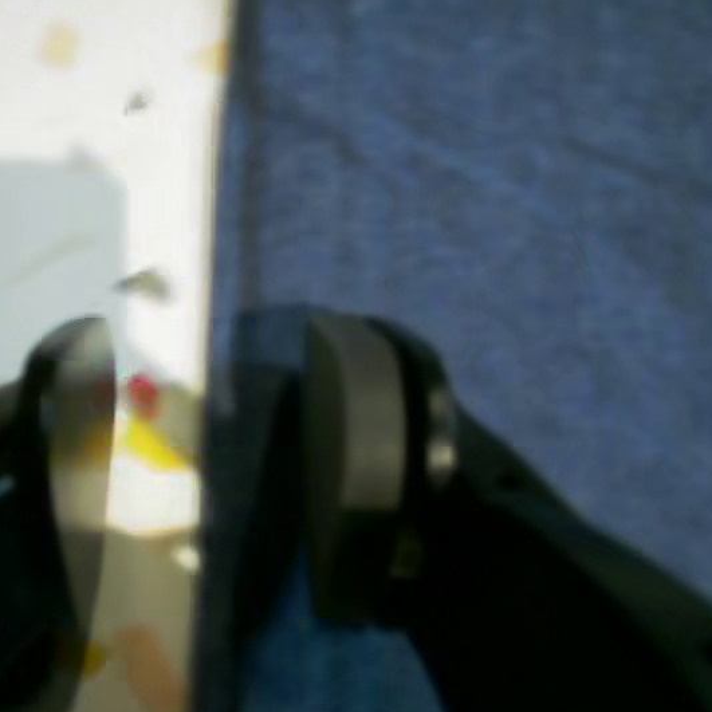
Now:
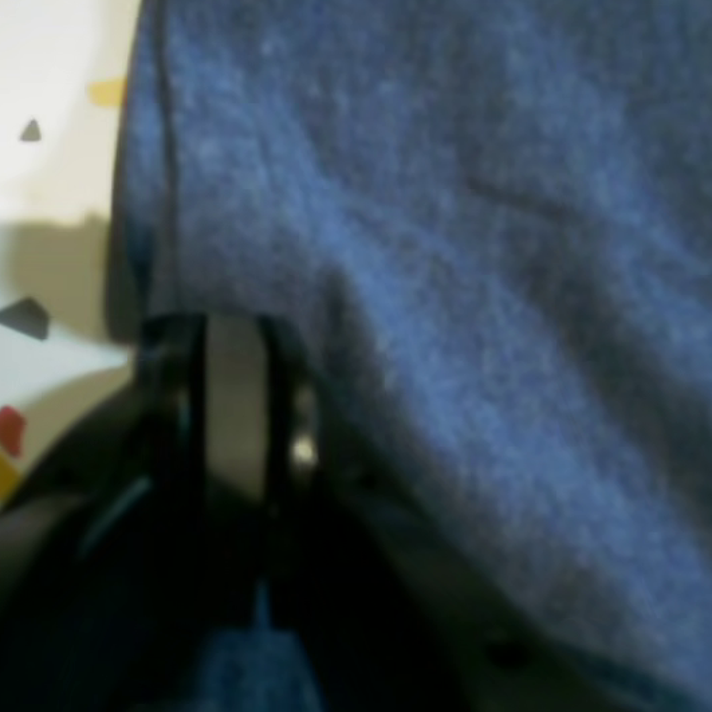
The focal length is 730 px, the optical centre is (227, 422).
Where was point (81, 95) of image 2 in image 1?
[181, 61]
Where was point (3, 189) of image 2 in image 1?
[115, 160]
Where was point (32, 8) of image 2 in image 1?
out of view
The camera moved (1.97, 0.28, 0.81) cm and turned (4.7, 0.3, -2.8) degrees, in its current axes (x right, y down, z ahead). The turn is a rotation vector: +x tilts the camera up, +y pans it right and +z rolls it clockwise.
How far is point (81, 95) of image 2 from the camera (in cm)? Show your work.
Match in image 1: (181, 61)
Lens distortion: small
With the camera's turn undone = (181, 61) rotated by (-4.7, -0.3, 2.8) degrees = (195, 131)
Parallax in x = 195 - 81 = 114 px
Pixels from centre = 195 - 227 = -32 px
Depth = (focal length × move right - pixels from centre × move ahead) / parallax = (730 × 1.97 - (-32) × 0.81) / 114 = (1438.1 - (-25.92)) / 114 = 1464.02 / 114 = 12.8 cm
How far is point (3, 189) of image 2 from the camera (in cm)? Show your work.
Match in image 1: (115, 160)
Lens distortion: small
With the camera's turn undone = (115, 160) rotated by (-4.7, -0.3, 2.8) degrees = (125, 221)
Parallax in x = 125 - 3 = 122 px
Pixels from centre = 125 - 227 = -102 px
Depth = (focal length × move right - pixels from centre × move ahead) / parallax = (730 × 1.97 - (-102) × 0.81) / 122 = (1438.1 - (-82.62)) / 122 = 1520.72 / 122 = 12.5 cm
